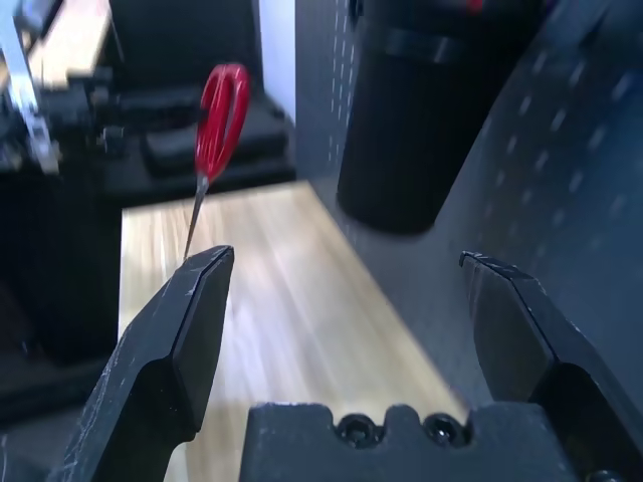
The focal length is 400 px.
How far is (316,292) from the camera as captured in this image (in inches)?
18.31

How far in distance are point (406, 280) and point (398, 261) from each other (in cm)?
2.3

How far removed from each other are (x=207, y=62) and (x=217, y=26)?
12.8 cm

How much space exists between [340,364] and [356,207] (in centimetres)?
21.4

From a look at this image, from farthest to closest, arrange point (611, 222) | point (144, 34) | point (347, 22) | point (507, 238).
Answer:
point (144, 34), point (347, 22), point (507, 238), point (611, 222)

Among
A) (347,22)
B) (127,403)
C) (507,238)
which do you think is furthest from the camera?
(347,22)

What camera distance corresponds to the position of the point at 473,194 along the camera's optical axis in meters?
0.29

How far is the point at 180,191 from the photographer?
0.88m

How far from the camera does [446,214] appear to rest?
0.33m

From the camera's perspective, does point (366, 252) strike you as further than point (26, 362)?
No

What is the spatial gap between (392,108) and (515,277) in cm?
11.2

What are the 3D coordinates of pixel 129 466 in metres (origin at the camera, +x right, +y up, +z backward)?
(-0.034, -0.041, -0.072)

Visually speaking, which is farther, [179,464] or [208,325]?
[179,464]

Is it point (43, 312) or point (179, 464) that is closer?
point (179, 464)

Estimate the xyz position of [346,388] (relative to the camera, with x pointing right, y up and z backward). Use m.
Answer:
(0.028, -0.138, -0.370)

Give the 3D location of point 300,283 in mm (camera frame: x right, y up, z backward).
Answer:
(-18, -52, -477)

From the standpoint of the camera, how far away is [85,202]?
0.66 metres

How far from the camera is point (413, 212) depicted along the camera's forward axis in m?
0.22

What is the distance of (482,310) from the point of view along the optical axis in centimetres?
11.0

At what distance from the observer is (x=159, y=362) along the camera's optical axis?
0.08 metres

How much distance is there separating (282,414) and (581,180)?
0.22 m

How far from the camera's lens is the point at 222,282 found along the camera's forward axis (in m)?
0.12

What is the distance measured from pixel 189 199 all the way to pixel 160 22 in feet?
2.64
